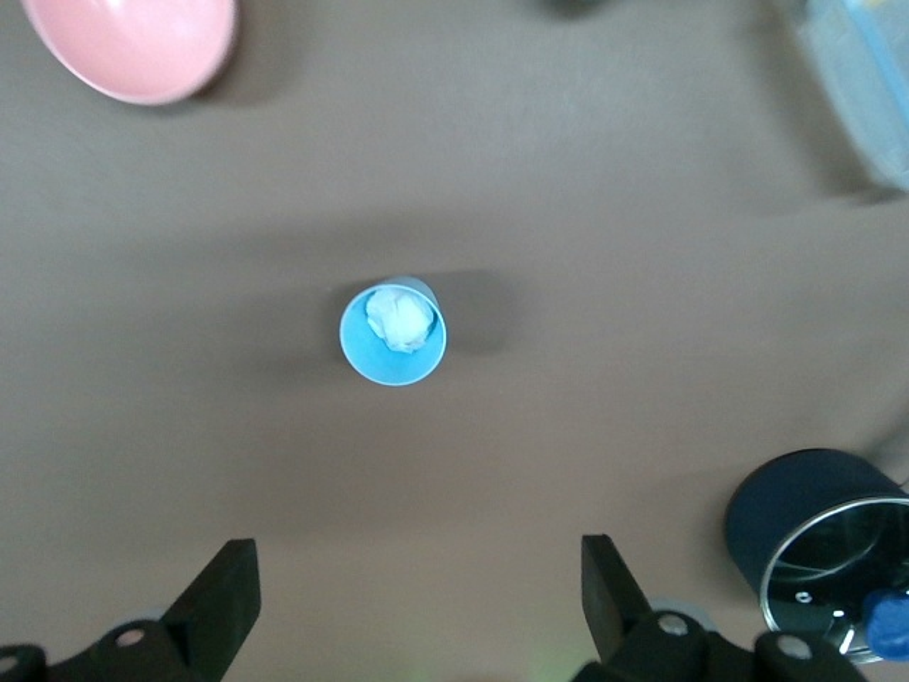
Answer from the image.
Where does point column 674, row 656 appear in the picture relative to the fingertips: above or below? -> below
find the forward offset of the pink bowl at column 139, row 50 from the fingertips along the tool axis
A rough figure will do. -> 27 cm
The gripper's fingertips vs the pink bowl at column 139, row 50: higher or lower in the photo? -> lower
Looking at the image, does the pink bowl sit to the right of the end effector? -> no
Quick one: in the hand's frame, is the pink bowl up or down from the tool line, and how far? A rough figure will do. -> up by 25 cm
